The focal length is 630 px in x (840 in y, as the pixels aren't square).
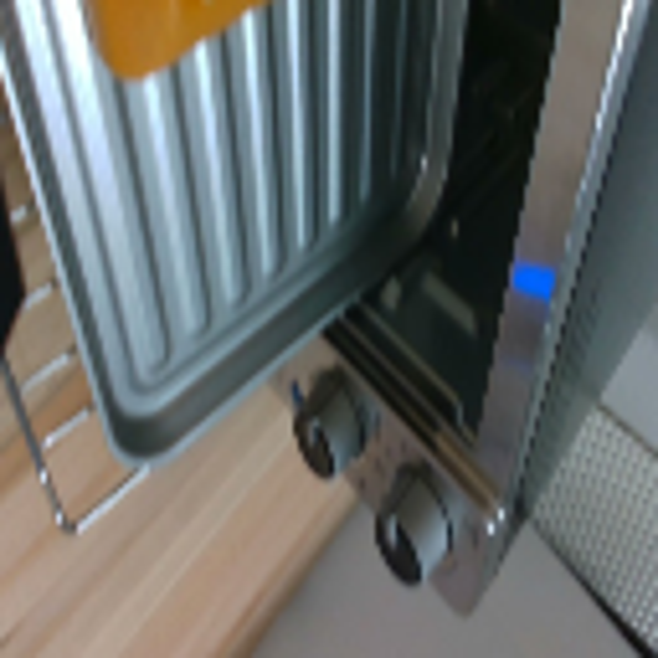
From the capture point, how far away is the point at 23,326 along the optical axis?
32.6cm

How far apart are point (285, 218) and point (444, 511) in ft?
0.43

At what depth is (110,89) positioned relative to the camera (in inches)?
8.43

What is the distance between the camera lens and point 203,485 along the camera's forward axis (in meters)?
0.50

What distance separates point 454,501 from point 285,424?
0.28 metres

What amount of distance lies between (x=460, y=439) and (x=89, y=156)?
7.37 inches

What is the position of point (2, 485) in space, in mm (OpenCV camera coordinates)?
(-179, 65, 352)

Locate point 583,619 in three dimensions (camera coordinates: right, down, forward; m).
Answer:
(0.271, 0.234, 0.686)

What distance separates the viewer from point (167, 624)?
52.9 cm

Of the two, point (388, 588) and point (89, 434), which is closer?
point (89, 434)

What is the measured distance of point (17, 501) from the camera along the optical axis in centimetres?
36.5

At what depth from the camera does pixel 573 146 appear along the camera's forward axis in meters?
0.21

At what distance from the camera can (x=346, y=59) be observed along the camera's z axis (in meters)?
0.28

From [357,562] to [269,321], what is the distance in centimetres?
47.0

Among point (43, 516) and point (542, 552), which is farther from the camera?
point (542, 552)

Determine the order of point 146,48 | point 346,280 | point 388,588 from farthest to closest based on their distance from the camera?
point 388,588 > point 346,280 > point 146,48

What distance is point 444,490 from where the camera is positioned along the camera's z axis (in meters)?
0.31

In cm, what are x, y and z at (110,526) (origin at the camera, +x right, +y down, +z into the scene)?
(-14.9, 10.1, 43.5)

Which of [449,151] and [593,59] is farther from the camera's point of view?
[449,151]

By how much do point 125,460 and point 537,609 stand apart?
0.56m

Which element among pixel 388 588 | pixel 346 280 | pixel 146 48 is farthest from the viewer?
pixel 388 588

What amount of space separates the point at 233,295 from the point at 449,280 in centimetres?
12.0

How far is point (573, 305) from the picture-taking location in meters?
0.25
